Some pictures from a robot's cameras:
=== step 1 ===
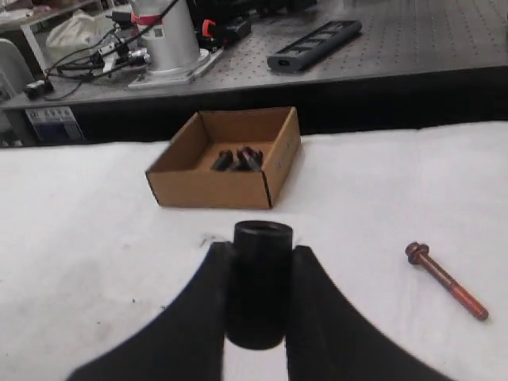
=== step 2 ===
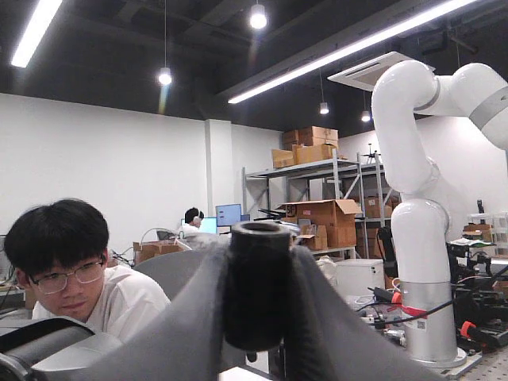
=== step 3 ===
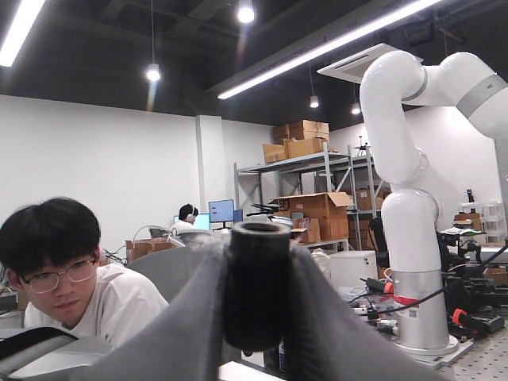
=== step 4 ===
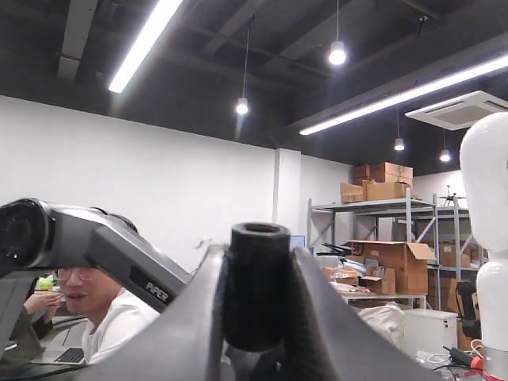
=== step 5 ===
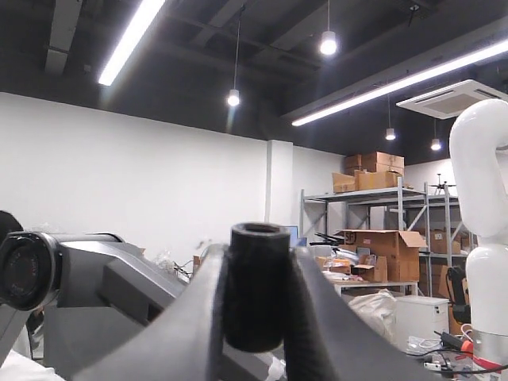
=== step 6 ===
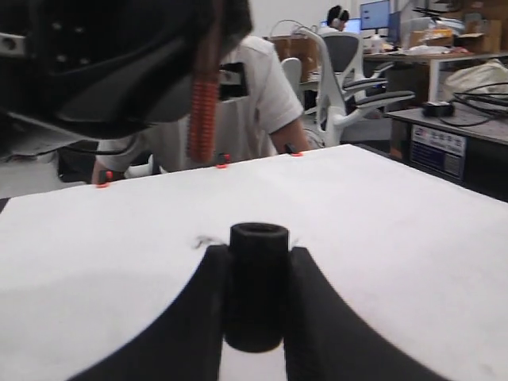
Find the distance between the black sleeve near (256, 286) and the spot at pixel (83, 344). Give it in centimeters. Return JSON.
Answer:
{"estimate_cm": 23.6}
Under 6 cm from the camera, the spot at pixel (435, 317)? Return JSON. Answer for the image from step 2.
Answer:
{"estimate": false}
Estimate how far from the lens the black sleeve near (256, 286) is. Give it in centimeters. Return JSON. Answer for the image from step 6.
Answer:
{"estimate_cm": 10.3}
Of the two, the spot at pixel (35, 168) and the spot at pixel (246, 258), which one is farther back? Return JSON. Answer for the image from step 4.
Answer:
{"estimate": "spot at pixel (35, 168)"}
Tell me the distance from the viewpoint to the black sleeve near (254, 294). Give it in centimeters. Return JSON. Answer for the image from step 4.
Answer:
{"estimate_cm": 11.1}
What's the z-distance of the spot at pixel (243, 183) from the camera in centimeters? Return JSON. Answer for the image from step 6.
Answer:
{"estimate_cm": 59.5}
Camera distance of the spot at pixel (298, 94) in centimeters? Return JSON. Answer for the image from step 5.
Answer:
{"estimate_cm": 474.0}
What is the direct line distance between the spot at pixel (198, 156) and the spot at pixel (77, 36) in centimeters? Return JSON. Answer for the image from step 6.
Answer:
{"estimate_cm": 6.1}
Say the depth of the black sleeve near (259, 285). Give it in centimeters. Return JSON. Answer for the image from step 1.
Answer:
{"estimate_cm": 10.9}
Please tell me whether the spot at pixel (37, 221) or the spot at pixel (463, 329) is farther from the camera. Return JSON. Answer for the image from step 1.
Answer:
{"estimate": "spot at pixel (37, 221)"}
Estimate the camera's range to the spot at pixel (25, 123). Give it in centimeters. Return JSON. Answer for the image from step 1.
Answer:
{"estimate_cm": 79.2}
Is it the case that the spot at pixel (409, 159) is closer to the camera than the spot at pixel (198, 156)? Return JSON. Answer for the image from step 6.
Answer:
{"estimate": false}
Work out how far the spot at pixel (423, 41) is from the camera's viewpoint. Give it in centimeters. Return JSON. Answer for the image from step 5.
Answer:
{"estimate_cm": 346.7}
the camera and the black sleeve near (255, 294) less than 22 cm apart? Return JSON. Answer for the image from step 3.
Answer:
{"estimate": true}
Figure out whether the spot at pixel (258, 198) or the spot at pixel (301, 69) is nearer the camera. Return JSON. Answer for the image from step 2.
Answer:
{"estimate": "spot at pixel (301, 69)"}
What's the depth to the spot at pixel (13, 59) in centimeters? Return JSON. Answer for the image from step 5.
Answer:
{"estimate_cm": 352.8}
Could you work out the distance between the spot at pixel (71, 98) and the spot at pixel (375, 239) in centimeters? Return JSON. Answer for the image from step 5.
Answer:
{"estimate_cm": 313.9}
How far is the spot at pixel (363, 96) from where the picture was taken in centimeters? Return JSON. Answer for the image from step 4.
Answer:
{"estimate_cm": 407.1}
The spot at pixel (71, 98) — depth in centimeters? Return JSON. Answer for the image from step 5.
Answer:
{"estimate_cm": 370.6}
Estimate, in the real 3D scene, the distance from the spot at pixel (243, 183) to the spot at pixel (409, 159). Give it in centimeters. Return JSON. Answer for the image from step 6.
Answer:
{"estimate_cm": 33.2}
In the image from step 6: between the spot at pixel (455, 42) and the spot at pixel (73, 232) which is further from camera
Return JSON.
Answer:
{"estimate": "spot at pixel (455, 42)"}
